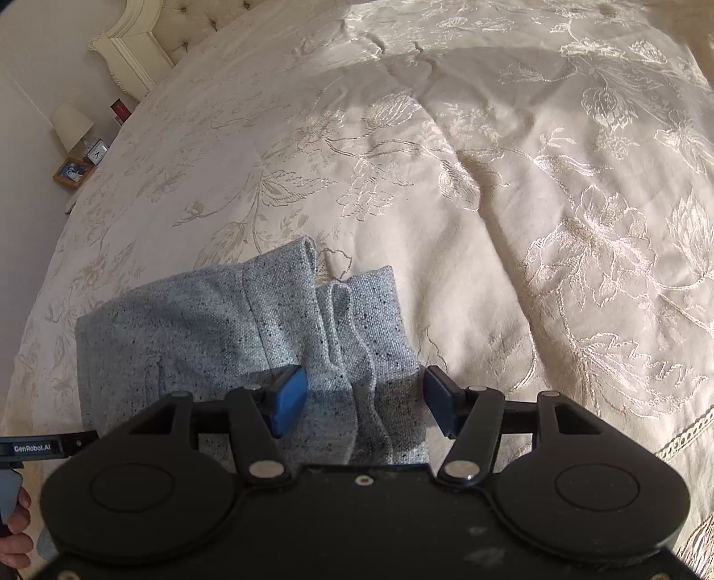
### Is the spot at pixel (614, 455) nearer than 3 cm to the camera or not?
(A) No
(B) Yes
(A) No

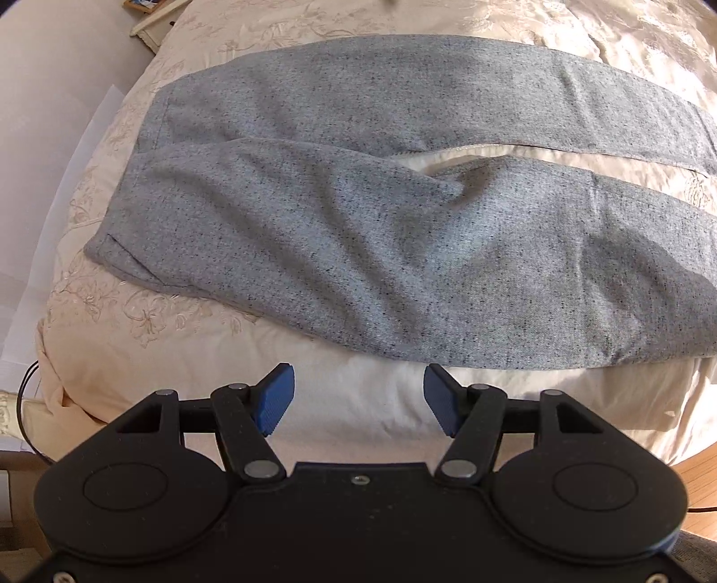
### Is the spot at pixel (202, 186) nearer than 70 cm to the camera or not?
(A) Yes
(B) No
(A) Yes

